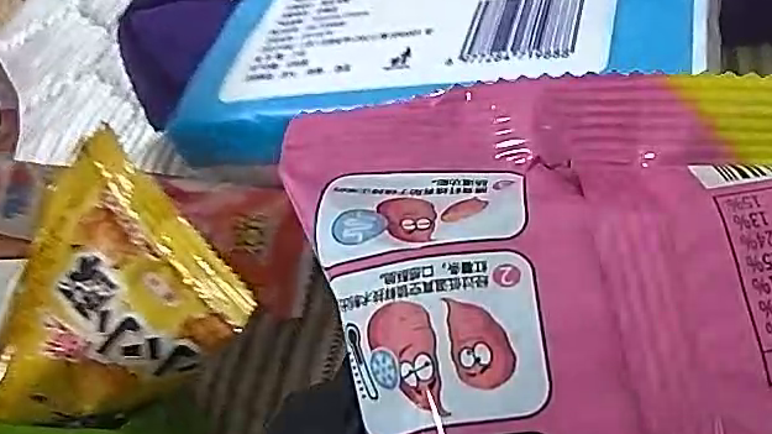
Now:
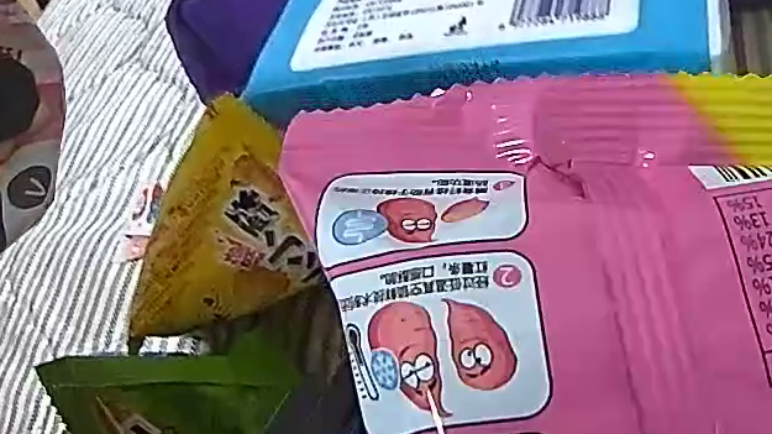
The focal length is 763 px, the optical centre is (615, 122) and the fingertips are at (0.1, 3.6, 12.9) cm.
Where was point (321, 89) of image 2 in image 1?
[248, 124]
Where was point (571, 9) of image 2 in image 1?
[530, 42]
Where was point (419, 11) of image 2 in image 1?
[360, 39]
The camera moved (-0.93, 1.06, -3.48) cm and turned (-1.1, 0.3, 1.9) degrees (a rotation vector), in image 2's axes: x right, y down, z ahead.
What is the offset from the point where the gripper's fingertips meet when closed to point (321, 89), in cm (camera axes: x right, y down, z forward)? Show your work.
Same point in image 1: (248, 124)
Lens distortion: too large to triangulate
Depth ≈ 22.4 cm
Right of the camera ≈ -9.1 cm
Down from the camera ≈ -1.0 cm
Offset = (right, down, depth) − fingertips = (-9.1, -1.0, 22.4) − (0.1, 3.6, 12.9) = (-9.2, -4.6, 9.5) cm
Would the fingertips close on that exact spot? no
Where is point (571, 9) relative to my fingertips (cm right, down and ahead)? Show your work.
Same point in image 1: (530, 42)
Lens distortion: small
Without the rotation = (530, 42) rotated by (1.1, -0.3, -1.9) degrees = (523, 30)
Disparity in x = 523 − 571 = -48 px
Pixels from centre = 523 − 615 = -92 px
Depth = (focal length × move right − pixels from centre × move ahead) / disparity = (763 × (-0.93) − (-92) × (-3.48)) / (-48) = (-709.59 − 320.16) / (-48) = -1029.75 / (-48) = 21.5 cm
Right of the camera = (x − centre x) × depth / focal length = (571 − 615) × 21.5 / 763 = -1.2 cm
Down from the camera = (y − centre y) × depth / focal length = (9 − 122) × 21.5 / 763 = -3.2 cm
Offset = (right, down, depth) − fingertips = (-1.2, -3.2, 21.5) − (0.1, 3.6, 12.9) = (-1.3, -6.8, 8.6) cm
Would the fingertips close on that exact spot? no
